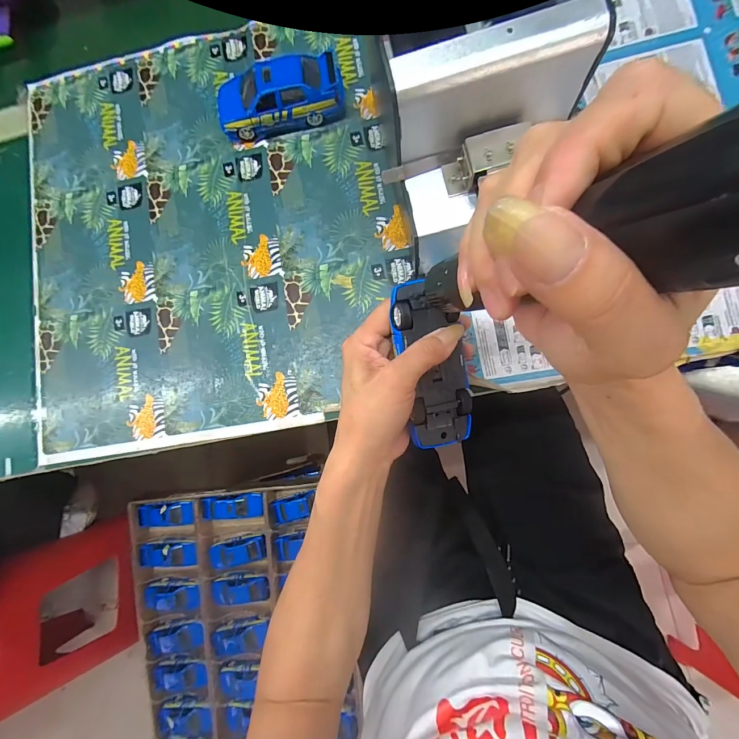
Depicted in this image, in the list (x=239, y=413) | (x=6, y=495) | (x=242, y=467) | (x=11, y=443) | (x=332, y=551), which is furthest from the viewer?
(x=242, y=467)

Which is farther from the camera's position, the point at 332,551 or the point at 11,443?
the point at 11,443

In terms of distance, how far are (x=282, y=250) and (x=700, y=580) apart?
1.406 ft

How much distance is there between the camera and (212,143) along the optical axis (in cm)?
38.3

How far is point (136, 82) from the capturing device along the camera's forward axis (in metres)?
0.405

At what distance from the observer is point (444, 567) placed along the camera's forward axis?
421 mm

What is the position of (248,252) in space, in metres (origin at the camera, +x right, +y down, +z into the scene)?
(-0.125, -0.121, 0.364)

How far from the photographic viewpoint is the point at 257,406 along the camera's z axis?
345 millimetres

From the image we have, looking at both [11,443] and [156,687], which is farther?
[156,687]

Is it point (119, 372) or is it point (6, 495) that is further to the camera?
point (6, 495)

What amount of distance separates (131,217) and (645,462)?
0.515 metres

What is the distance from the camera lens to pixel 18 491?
71.2 cm

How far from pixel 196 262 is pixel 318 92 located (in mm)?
206

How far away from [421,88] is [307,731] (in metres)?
0.459

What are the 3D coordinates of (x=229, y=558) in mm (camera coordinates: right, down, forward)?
(-282, 381, 708)

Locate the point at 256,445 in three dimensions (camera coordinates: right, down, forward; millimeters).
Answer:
(-377, 254, 1176)

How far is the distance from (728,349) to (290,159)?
1.454 ft

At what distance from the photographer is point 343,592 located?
29.0 cm

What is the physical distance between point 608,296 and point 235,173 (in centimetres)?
40.1

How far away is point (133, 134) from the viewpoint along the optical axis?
15.68 inches

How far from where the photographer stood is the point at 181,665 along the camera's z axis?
75.0 cm

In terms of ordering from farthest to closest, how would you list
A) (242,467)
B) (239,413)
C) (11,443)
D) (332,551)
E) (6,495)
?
(242,467)
(6,495)
(11,443)
(239,413)
(332,551)

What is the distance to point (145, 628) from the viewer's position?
0.739 m
